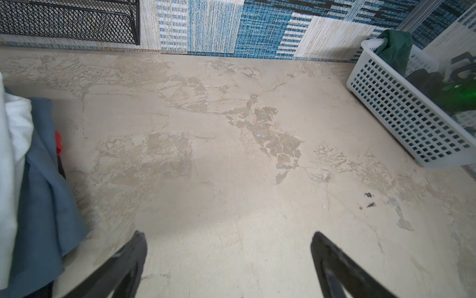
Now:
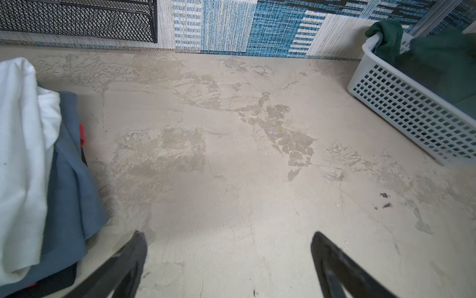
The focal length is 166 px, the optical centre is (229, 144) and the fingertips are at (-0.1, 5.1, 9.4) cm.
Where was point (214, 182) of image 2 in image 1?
[201, 188]
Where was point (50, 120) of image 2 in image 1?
[20, 129]
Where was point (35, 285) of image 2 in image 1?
out of view
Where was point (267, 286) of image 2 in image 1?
[255, 293]
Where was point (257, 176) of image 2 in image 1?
[245, 181]
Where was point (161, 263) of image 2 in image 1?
[145, 276]
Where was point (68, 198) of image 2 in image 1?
[42, 213]
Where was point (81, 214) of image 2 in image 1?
[57, 229]
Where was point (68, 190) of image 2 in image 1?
[42, 204]
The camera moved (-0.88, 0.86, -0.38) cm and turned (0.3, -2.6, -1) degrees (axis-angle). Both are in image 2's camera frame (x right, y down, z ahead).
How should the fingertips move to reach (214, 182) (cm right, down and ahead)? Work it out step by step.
In image 1: (201, 188)
Lens distortion: small
Corrected for the turn = (201, 188) rotated by (-0.3, 2.6, 1) degrees = (208, 188)
Disparity in x = 208 − 214 = -6 px, too small to triangulate
Depth by eye ≈ 26.4 cm
Right of the camera ≈ -2.3 cm
Down from the camera ≈ 5.7 cm
From the fingertips = (right, down, depth) − fingertips = (-2.3, 5.7, 26.4) − (-0.1, 5.1, 9.4) = (-2.2, 0.6, 17.0) cm
Is that point where the fingertips would close? no
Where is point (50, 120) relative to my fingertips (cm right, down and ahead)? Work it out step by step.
In image 1: (20, 129)
Lens distortion: small
Corrected for the turn = (20, 129) rotated by (-0.3, 2.6, 1) degrees = (39, 127)
Disparity in x = 39 − 50 = -11 px
Pixels from centre = 39 − 229 = -190 px
Depth = (focal length × move right − pixels from centre × move ahead) / disparity = (166 × (-0.88) − (-190) × (-0.38)) / (-11) = (-146.08 − 72.2) / (-11) = -218.28 / (-11) = 19.8 cm
Right of the camera ≈ -21.3 cm
Down from the camera ≈ -2.7 cm
From the fingertips = (right, down, depth) − fingertips = (-21.3, -2.7, 19.8) − (-0.1, 5.1, 9.4) = (-21.2, -7.8, 10.4) cm
Is that point where the fingertips would close? no
